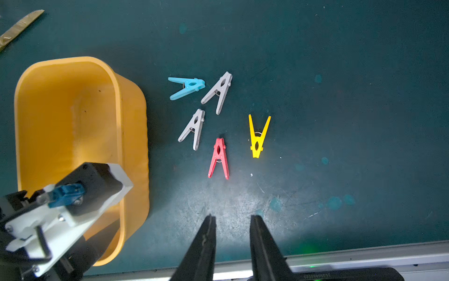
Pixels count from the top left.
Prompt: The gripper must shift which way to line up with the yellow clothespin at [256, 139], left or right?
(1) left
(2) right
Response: (2)

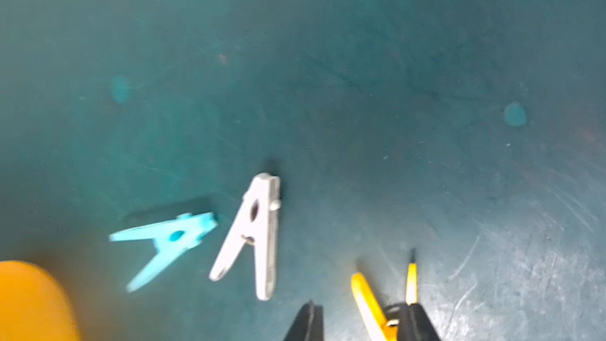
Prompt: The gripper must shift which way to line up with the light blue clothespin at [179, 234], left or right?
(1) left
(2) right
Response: (1)

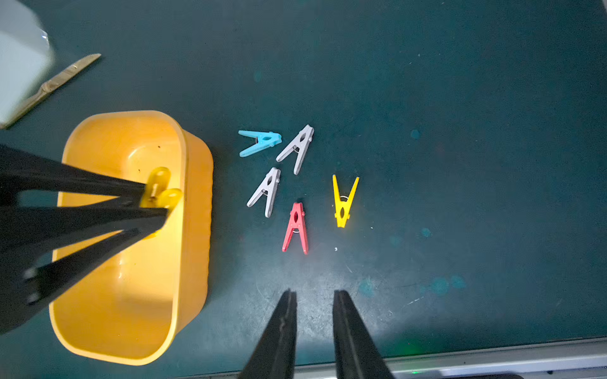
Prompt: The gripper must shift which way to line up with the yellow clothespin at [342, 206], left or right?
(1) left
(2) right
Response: (2)

